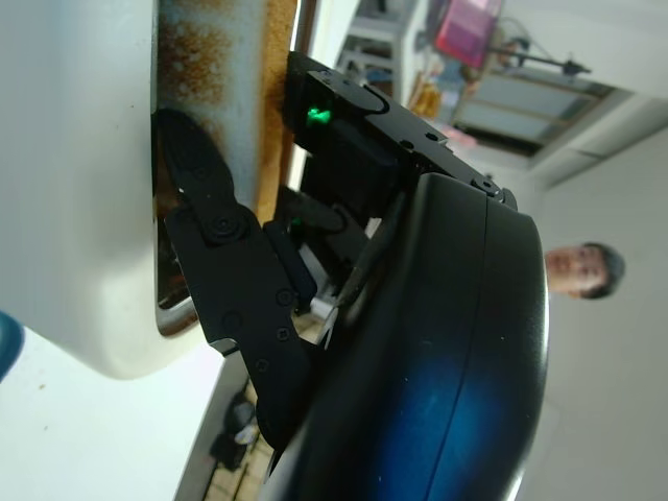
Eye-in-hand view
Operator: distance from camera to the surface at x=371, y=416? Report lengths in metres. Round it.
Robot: 0.05 m
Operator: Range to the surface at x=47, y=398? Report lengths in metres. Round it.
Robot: 0.27 m
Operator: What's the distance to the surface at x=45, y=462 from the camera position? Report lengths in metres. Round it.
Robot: 0.30 m
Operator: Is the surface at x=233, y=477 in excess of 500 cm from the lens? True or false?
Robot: False
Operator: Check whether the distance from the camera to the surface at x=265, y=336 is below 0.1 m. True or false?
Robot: True
